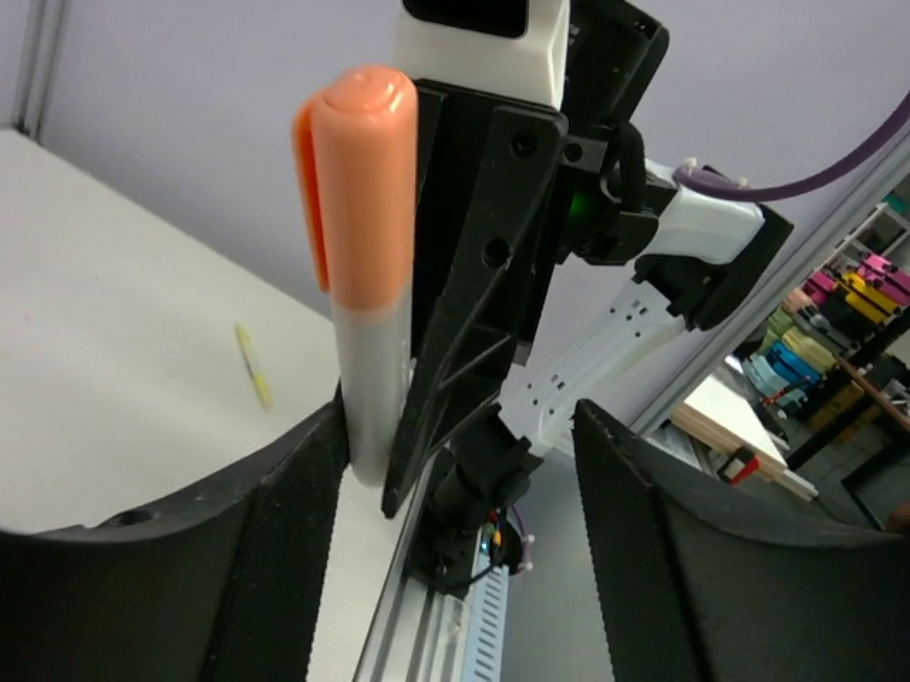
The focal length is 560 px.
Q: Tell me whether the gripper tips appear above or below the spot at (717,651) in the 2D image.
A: above
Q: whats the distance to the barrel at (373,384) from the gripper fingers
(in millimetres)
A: approx. 29 mm
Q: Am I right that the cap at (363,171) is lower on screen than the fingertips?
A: no
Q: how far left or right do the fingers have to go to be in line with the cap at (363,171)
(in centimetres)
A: left 1.5 cm
